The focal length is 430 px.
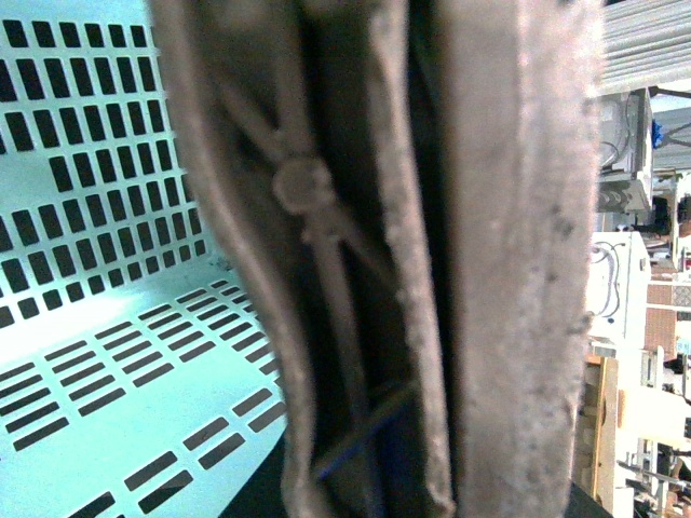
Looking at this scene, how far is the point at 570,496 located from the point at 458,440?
0.059 feet

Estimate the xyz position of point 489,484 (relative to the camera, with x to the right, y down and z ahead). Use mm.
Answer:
(20, 30, 58)

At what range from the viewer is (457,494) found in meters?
0.06

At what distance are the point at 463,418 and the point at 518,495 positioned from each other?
0.043 ft

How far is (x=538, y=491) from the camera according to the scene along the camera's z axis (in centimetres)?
5.6

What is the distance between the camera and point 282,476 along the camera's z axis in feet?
0.20

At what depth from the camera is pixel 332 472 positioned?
59mm

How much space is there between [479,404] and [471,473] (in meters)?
0.01

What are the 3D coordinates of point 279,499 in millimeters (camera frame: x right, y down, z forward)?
(-9, 31, 57)

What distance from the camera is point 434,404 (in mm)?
52

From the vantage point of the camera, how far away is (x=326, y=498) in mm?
58

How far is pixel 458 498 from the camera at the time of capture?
5.8cm

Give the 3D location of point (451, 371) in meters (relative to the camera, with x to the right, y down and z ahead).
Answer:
(0.013, 0.013, 0.052)

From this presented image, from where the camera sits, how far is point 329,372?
0.191ft

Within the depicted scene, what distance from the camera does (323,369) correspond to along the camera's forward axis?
58mm
